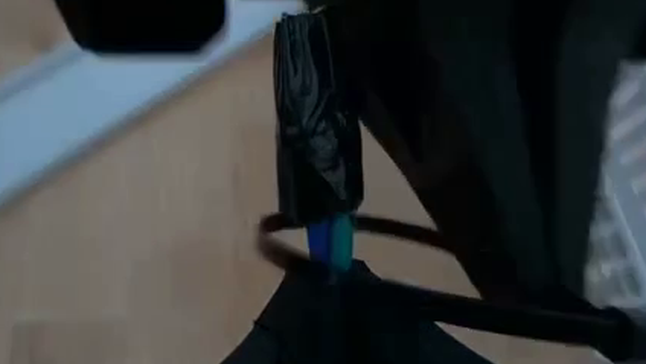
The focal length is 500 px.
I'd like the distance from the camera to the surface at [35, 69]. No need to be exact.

approximately 22 cm

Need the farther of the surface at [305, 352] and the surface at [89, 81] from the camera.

the surface at [89, 81]

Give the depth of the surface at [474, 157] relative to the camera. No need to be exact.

approximately 11 cm

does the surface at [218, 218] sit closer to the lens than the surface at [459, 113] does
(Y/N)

N

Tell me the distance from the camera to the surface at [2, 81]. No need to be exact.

approximately 21 cm

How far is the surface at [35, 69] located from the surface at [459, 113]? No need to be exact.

approximately 20 cm

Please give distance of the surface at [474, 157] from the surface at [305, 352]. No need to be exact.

approximately 6 cm

